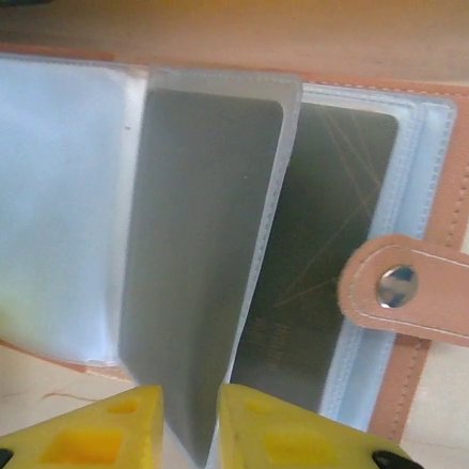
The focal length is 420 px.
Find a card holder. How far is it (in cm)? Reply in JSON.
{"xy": [118, 186], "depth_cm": 12.6}
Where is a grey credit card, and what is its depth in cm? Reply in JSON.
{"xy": [343, 144], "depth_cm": 10.5}
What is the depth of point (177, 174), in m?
0.114
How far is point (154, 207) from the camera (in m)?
0.121
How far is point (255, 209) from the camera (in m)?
0.103
